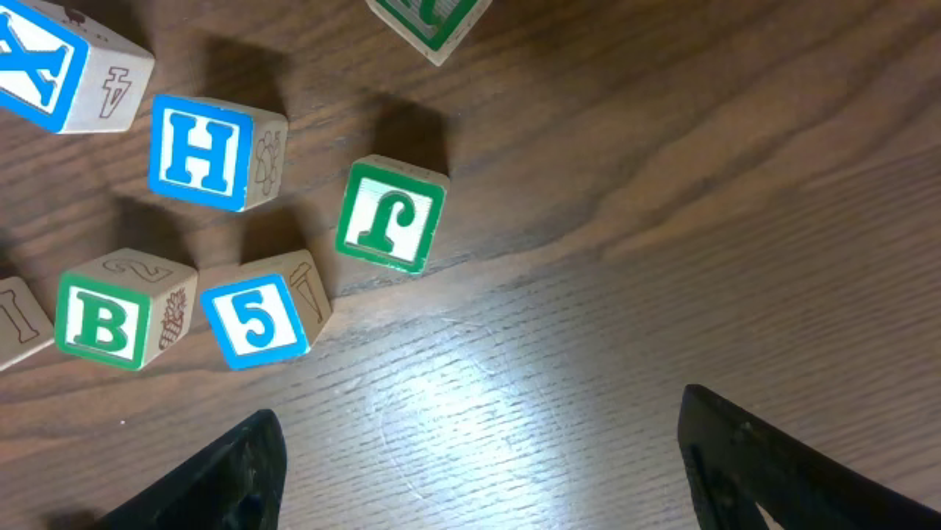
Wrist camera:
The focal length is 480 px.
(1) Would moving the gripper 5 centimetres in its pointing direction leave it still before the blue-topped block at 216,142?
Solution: yep
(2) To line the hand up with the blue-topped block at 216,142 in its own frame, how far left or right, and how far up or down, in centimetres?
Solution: Go 7.5 centimetres left and 4.5 centimetres up.
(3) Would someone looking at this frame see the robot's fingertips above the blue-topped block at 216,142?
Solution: Nope.
